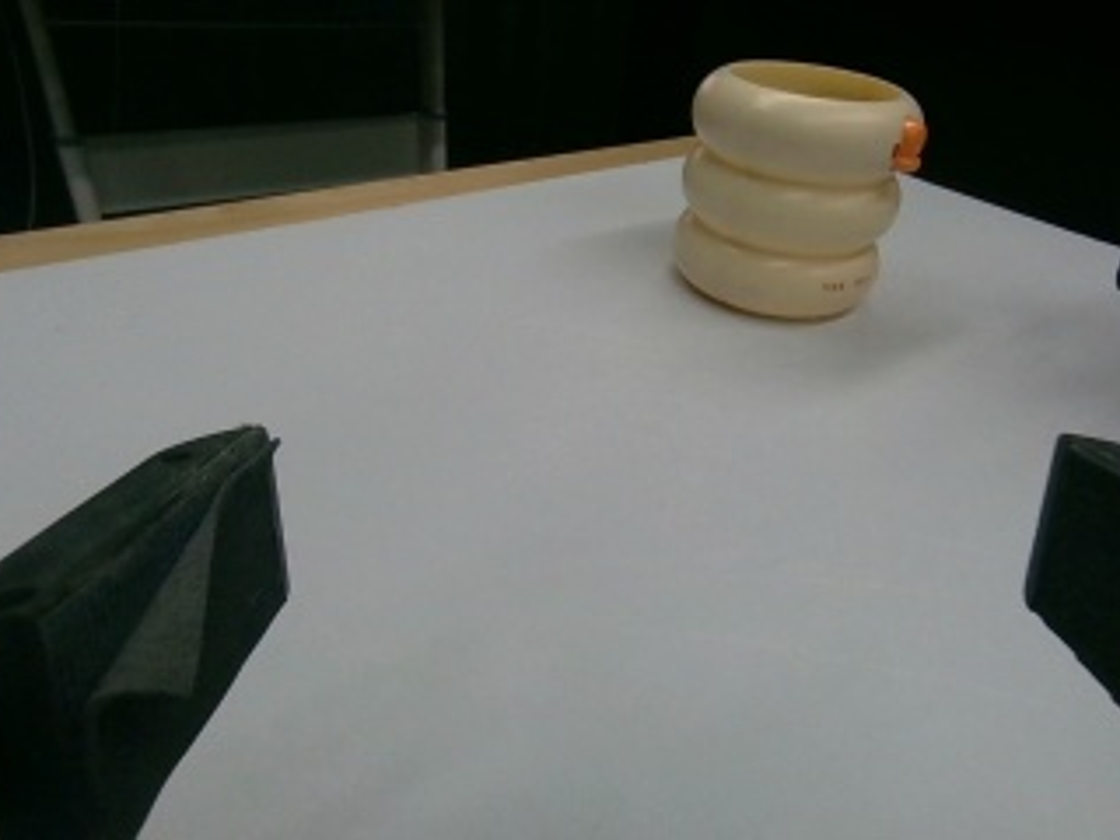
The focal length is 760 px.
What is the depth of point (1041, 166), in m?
0.74
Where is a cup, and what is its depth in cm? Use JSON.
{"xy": [810, 131], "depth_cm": 30.8}
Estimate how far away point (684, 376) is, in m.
0.32
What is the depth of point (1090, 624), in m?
0.08
